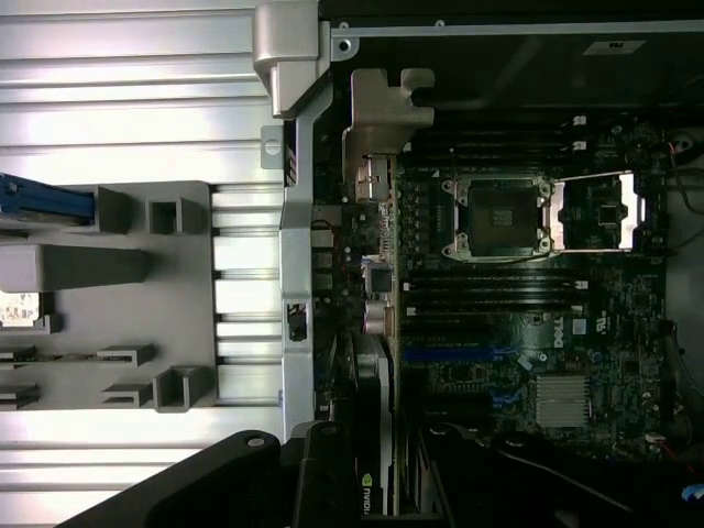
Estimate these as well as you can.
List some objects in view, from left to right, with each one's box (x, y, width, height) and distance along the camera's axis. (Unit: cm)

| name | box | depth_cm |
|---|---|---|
| blue plastic part | [0, 173, 96, 50] | 27.7 |
| green computer motherboard | [391, 124, 281, 336] | 37.3 |
| blue plastic part | [403, 346, 114, 16] | 37.4 |
| blue plastic part | [488, 387, 34, 21] | 36.8 |
| silver heatsink | [536, 375, 52, 53] | 36.8 |

